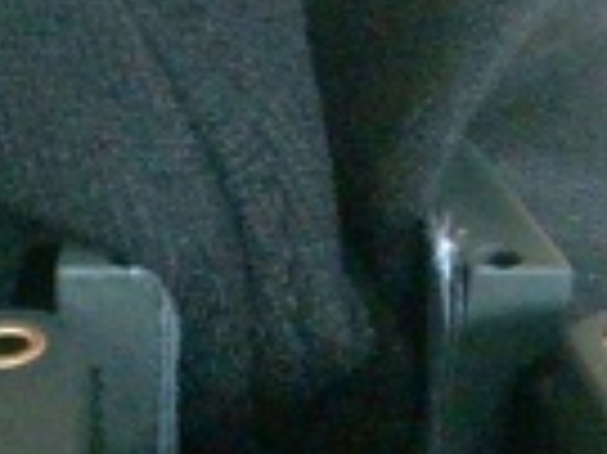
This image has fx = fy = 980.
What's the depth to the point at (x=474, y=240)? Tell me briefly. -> Around 8.5 centimeters.
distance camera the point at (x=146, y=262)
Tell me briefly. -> Approximately 8.2 centimeters.
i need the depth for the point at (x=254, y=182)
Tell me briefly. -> The depth is 8.6 centimeters.
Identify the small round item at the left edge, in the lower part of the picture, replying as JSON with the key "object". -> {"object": "brass-coloured ring"}
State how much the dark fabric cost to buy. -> Can't tell from the photo.
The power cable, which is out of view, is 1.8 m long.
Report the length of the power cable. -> The power cable is 1.8 m long.
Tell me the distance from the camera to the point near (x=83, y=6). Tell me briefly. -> The camera is 8.7 centimeters from the point near (x=83, y=6).
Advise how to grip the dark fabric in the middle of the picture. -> Pinch a fold of it gently and lift slowly so it doesn't snag or stretch.
